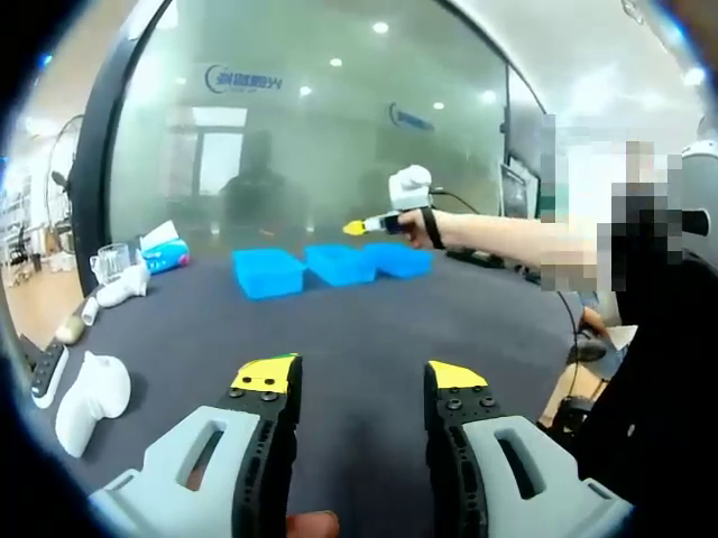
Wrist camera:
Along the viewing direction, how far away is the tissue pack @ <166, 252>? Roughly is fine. About 16 in
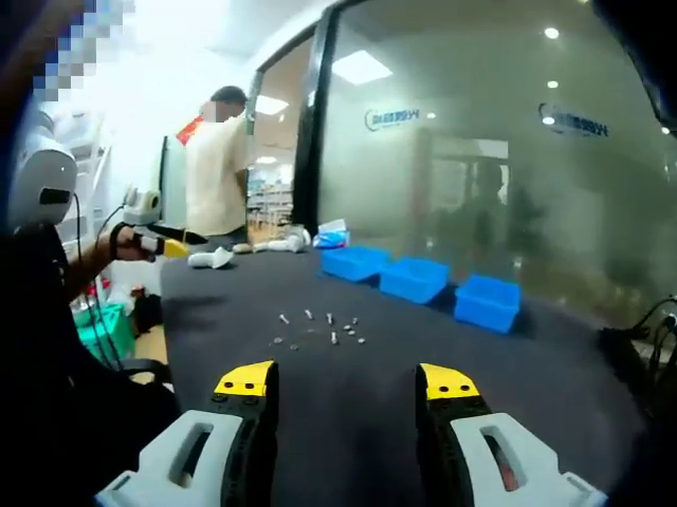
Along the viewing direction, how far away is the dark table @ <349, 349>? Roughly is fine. About 11 in
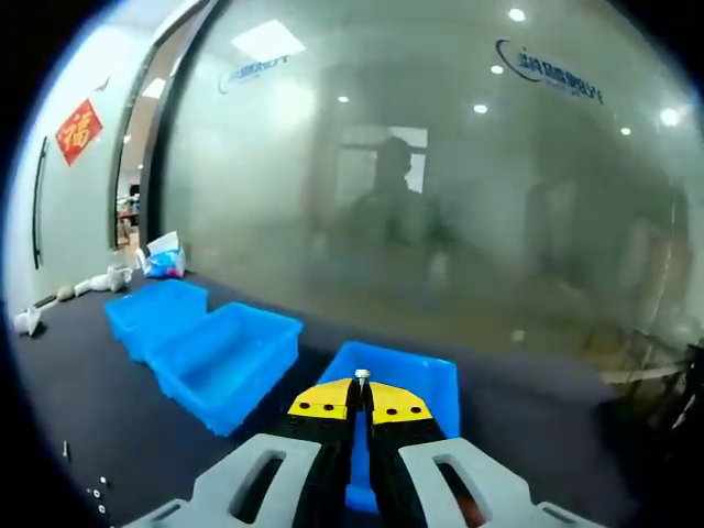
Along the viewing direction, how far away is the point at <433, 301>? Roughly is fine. About 14 in
